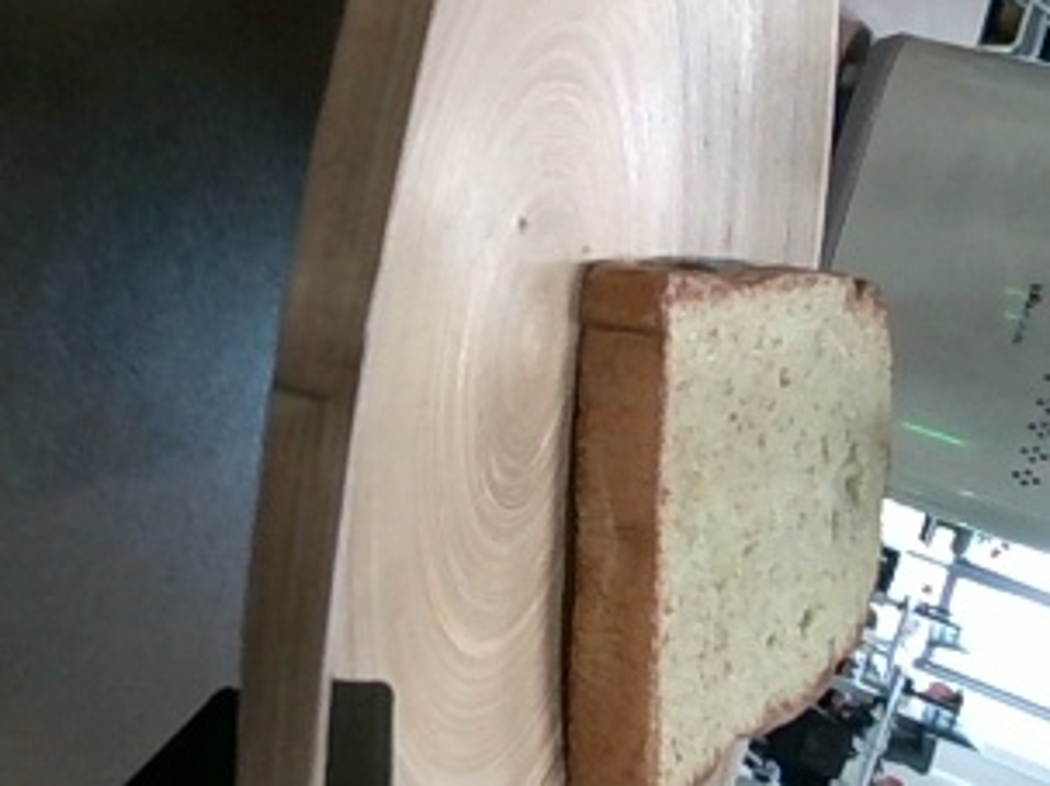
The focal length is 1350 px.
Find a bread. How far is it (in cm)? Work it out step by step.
Pixel: (732, 382)
Edge pixels: (721, 759), (736, 267)
Span in pixels = sqrt((736 - 721)^2 + (759 - 267)^2) = 492 px
True span ≈ 10.8 cm
Depth = focal length * true span / span in pixels = 1350 * 10.8 / 492 = 29.6 cm
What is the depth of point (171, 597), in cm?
25.1
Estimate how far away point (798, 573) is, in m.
0.306
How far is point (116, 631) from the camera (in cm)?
23.7
